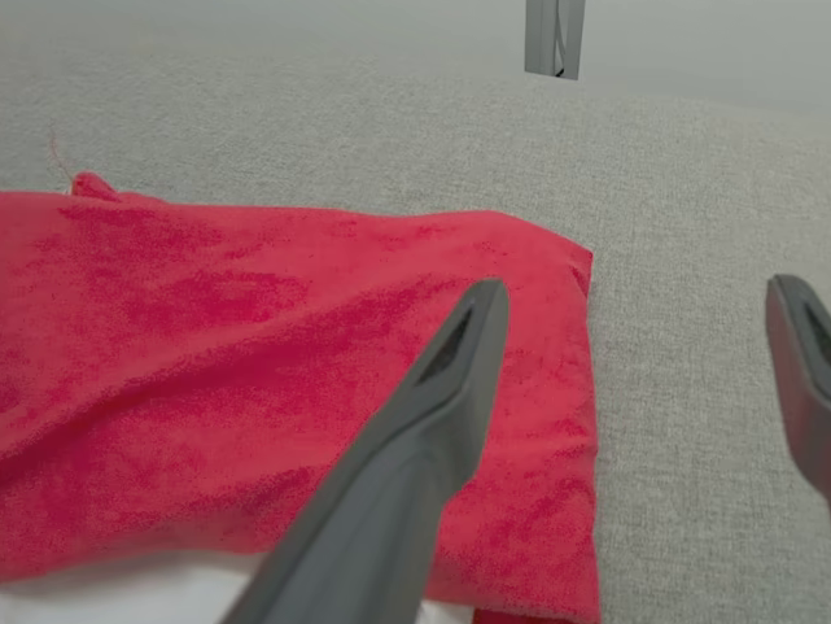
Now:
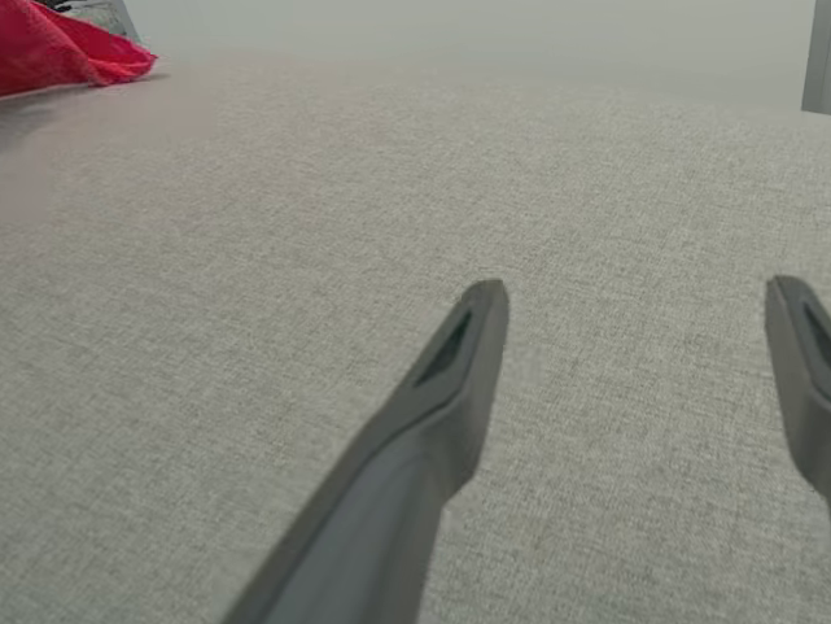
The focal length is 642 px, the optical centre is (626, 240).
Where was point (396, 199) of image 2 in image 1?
[77, 108]
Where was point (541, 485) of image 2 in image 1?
hidden
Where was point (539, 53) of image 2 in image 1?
[269, 7]
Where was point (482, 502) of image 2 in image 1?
hidden
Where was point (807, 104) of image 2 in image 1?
[529, 64]
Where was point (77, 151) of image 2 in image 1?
out of view
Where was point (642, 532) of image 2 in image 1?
hidden
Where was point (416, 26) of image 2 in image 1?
out of view
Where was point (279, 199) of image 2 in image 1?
out of view
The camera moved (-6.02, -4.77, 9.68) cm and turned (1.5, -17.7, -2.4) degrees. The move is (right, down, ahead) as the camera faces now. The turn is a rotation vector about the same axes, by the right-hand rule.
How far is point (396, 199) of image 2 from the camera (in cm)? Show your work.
Same point in image 1: (77, 108)
Lens distortion: too large to triangulate
Depth by eye ≈ 28.8 cm
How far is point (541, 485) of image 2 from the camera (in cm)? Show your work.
Same point in image 1: hidden, so can't triangulate
Depth by eye ≈ 17.0 cm
